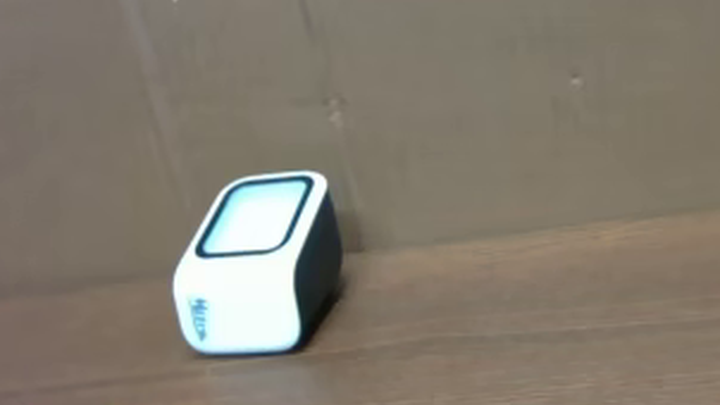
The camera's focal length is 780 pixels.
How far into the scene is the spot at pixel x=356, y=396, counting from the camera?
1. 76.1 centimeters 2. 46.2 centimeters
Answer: 2
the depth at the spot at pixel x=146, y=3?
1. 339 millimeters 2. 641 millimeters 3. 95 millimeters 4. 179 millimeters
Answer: 2
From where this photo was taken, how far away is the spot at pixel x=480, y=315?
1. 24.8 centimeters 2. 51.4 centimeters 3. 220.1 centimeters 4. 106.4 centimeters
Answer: 2
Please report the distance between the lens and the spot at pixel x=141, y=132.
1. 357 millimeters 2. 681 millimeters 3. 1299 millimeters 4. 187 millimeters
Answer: 2
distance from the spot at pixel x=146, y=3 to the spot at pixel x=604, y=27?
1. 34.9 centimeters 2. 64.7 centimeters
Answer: 1
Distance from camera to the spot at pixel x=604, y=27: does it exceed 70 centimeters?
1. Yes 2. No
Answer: 2
